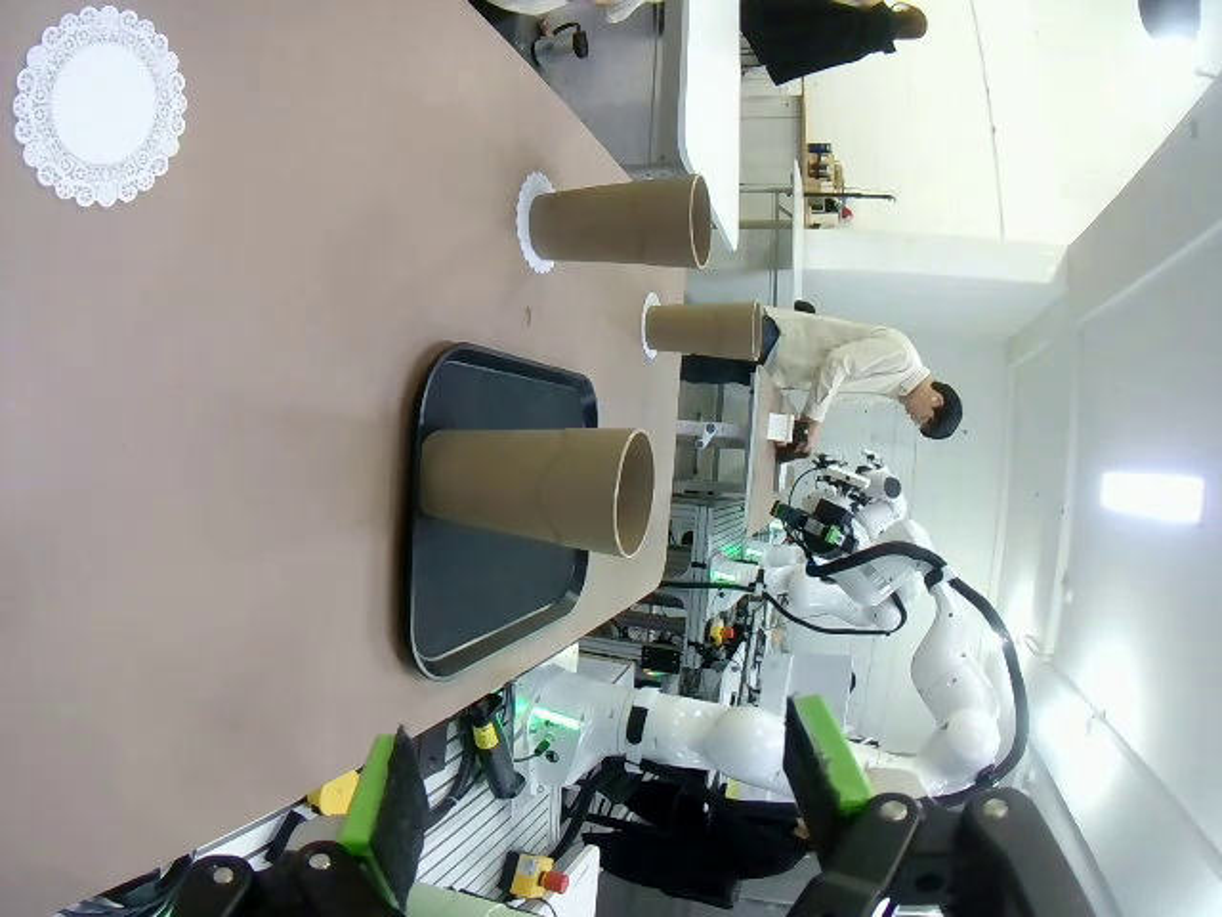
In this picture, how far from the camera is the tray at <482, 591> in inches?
23 inches

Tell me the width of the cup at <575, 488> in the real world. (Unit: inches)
3 inches

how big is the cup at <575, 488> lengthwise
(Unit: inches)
7 inches

